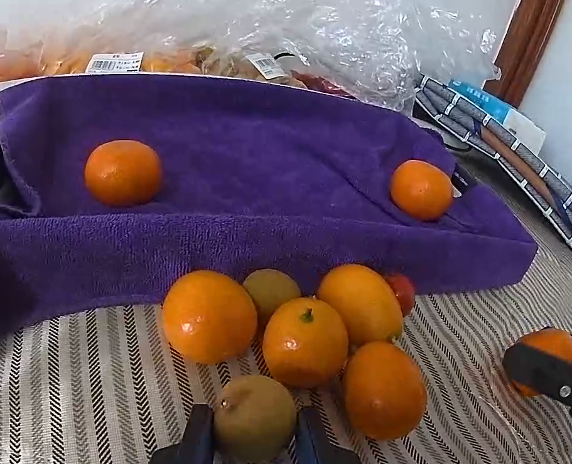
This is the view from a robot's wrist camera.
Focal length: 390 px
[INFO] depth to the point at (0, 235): 0.11 meters
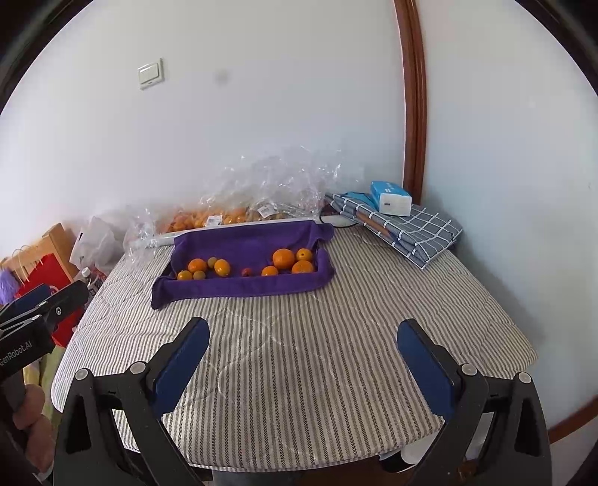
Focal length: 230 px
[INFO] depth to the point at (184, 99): 0.50 meters
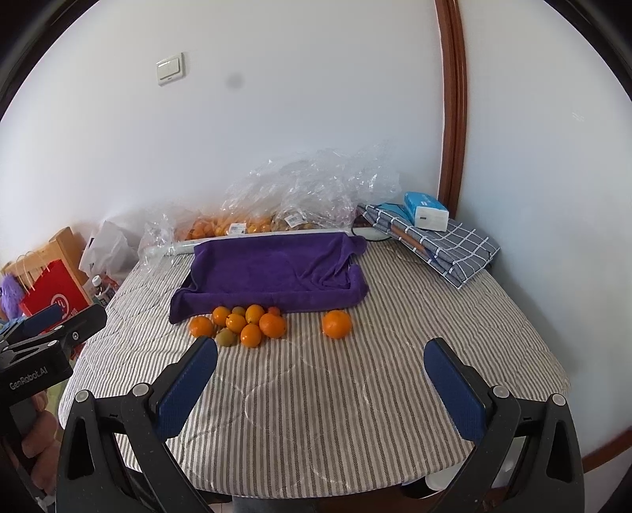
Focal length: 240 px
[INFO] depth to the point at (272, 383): 0.29 meters
